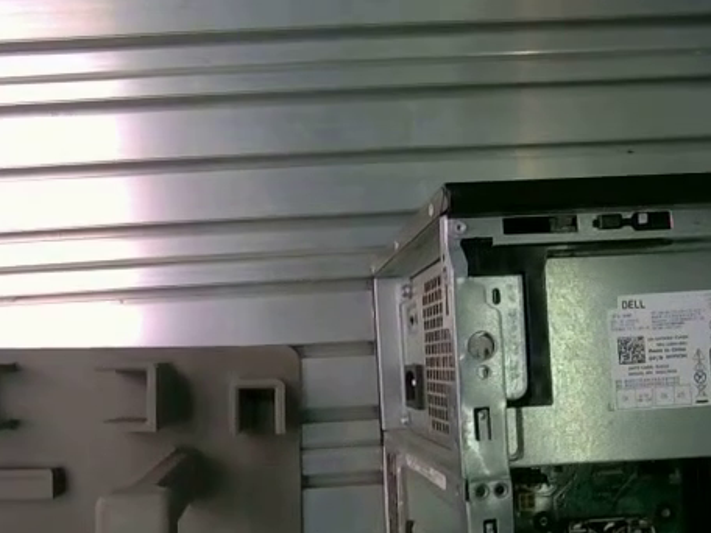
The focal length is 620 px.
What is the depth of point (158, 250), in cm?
37.9
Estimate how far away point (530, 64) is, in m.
0.388
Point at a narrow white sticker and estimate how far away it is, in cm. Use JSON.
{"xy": [689, 349], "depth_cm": 22.5}
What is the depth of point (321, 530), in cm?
37.6
